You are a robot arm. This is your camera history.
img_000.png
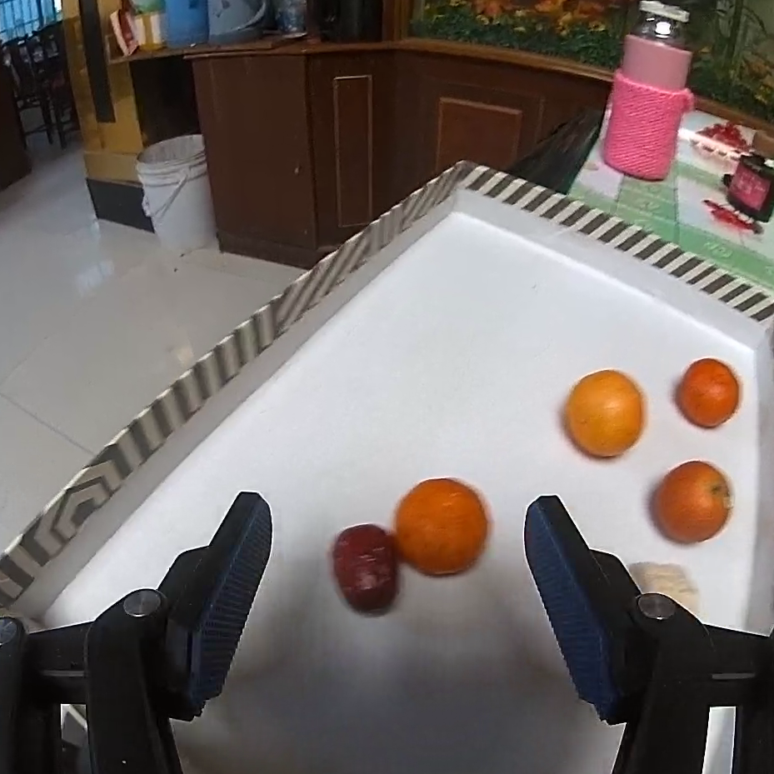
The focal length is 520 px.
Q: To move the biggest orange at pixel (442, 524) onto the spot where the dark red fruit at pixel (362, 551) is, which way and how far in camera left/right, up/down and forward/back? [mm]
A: 23 millimeters left, 7 millimeters down, 3 millimeters back
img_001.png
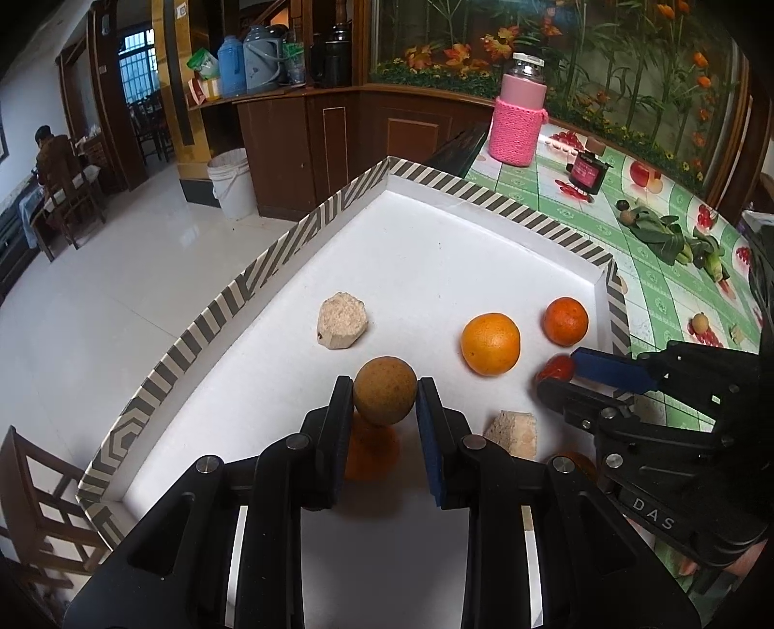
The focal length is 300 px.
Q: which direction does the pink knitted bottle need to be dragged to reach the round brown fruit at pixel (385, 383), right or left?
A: Left
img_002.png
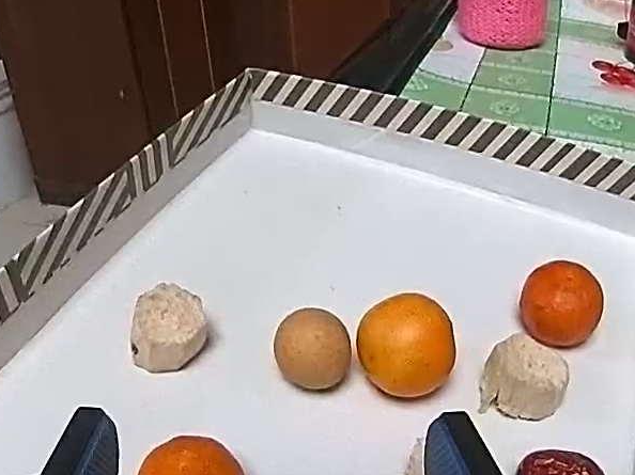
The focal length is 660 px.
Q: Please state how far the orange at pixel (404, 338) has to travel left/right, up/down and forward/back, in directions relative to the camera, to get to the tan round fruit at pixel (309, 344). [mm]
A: 30 millimeters left, 2 millimeters down, 9 millimeters forward
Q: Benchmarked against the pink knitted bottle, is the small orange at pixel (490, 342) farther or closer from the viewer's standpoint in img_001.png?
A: Closer
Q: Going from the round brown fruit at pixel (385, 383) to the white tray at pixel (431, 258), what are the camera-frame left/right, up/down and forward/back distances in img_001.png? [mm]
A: 34 millimeters right, 67 millimeters up, 109 millimeters forward
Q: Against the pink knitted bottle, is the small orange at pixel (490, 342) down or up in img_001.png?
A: Down
